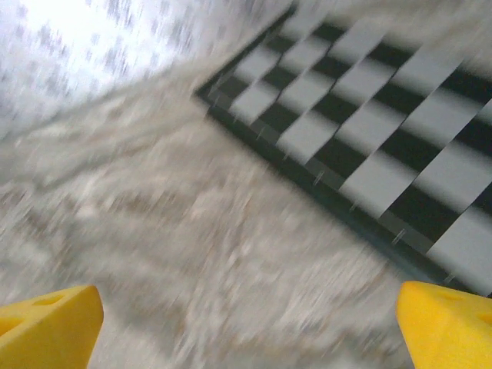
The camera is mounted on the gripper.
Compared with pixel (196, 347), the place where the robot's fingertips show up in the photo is higher.
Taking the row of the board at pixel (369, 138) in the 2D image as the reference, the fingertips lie below it.
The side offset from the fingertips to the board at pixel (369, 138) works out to 108 millimeters to the right.
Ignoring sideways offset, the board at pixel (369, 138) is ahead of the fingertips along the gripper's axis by 186 millimeters.
